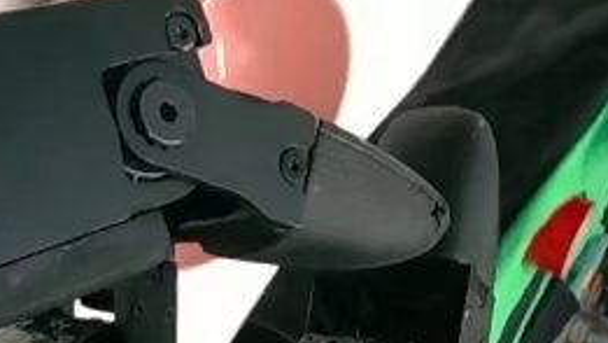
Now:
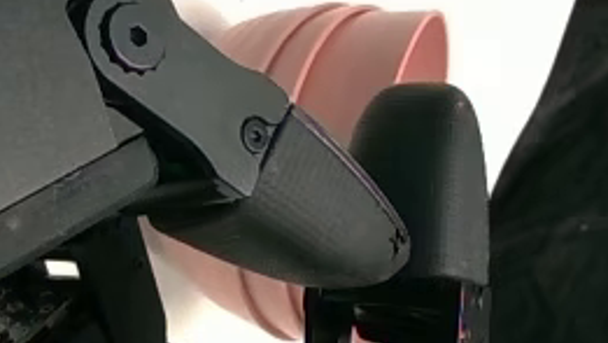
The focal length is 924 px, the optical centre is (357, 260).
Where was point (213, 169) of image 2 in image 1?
moved
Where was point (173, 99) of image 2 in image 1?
moved
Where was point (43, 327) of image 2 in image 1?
moved
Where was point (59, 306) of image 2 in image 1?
moved
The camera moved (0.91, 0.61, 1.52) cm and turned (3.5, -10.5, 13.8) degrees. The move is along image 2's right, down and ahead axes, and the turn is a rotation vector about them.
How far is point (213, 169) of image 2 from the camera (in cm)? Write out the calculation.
Match in image 1: it moved, so can't triangulate
Estimated depth ≈ 9.7 cm
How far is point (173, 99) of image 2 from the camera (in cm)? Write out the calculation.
Match in image 1: it moved, so can't triangulate
Estimated depth ≈ 9.4 cm
